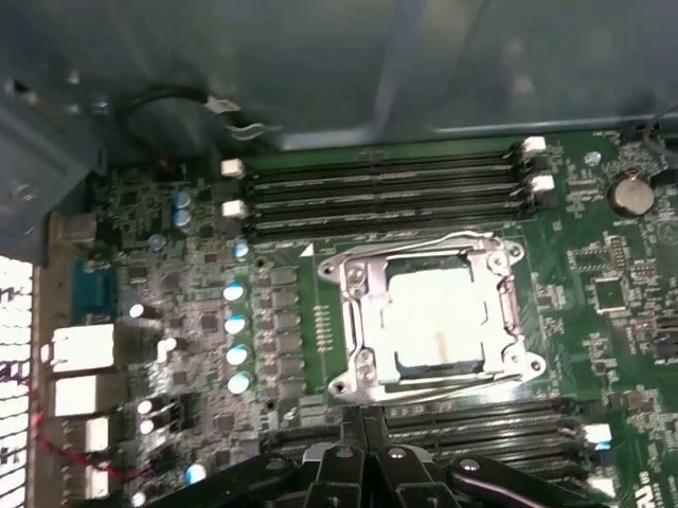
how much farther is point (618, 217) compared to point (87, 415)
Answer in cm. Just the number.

4.4

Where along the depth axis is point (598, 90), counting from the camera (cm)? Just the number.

19.3

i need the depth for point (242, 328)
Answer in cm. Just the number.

19.2

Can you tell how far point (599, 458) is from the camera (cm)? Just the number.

17.7

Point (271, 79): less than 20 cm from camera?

Yes

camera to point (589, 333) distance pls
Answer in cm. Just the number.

20.6

